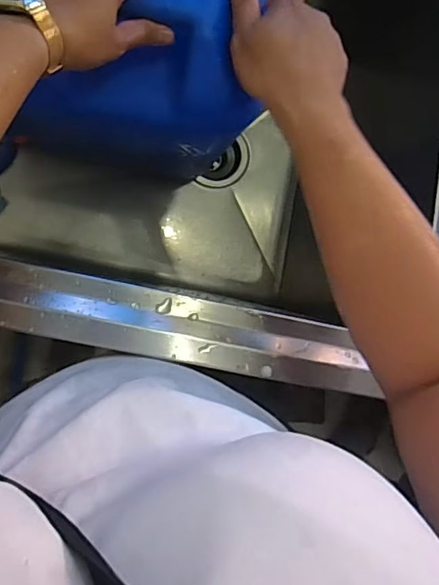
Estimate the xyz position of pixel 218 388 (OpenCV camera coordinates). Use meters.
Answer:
(-0.004, 0.068, 0.406)

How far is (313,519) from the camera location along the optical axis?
21.0 centimetres

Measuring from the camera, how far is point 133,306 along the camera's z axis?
43.5 centimetres

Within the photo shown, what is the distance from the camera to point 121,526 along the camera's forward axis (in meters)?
0.23

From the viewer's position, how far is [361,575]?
19.8 centimetres

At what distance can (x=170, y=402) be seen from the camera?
0.33 metres

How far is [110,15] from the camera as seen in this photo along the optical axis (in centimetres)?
33.8

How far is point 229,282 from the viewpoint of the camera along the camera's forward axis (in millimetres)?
851

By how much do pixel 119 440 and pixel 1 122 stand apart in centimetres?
20.3

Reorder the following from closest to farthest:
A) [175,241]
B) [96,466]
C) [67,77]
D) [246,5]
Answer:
1. [96,466]
2. [246,5]
3. [67,77]
4. [175,241]

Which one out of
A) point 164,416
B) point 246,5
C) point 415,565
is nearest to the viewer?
point 415,565

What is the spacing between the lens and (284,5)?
365 mm

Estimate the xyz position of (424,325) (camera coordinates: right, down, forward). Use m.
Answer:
(0.121, 0.016, 0.331)

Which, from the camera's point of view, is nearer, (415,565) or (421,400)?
(415,565)

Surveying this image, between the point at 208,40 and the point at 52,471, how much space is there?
1.071ft

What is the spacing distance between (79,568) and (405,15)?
86.5cm

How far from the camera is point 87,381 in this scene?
37.9 centimetres

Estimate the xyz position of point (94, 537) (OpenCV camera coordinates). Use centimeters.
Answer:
(-5.5, 10.1, 23.4)

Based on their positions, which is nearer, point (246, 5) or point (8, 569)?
point (8, 569)

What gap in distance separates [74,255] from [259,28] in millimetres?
523

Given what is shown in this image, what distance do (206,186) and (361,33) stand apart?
1.226 feet

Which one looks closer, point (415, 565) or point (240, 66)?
point (415, 565)

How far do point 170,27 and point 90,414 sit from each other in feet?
0.99
